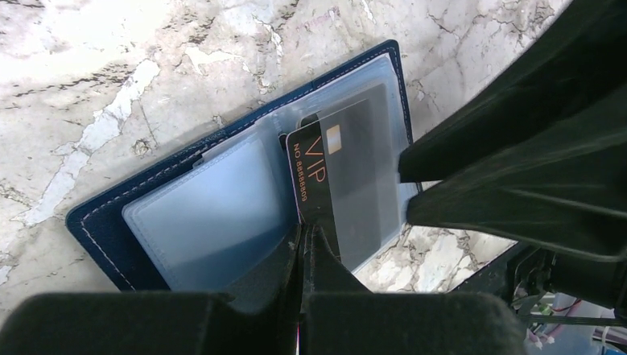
1. Tell me the depth offset from point (x=598, y=7) to the black VIP card near (x=354, y=184).
Around 5.0 centimeters.
2. Which one is less deep in the scene, point (x=481, y=55) or point (x=529, y=70)?
Point (x=529, y=70).
3. What's the distance from my viewpoint to point (x=183, y=68)?
Around 12.6 centimeters.
4. I want to know how far point (x=3, y=207) is from the camera.
Around 10.1 centimeters.
5. How far apart are point (x=598, y=7) and the black VIP card near (x=354, y=184) in real space, point to point?
Around 11.0 centimeters.
6. Depth reading at point (x=88, y=149)?
Around 11.2 centimeters.
7. At what distance from the camera does point (x=549, y=140) appear?
Around 10.9 centimeters.
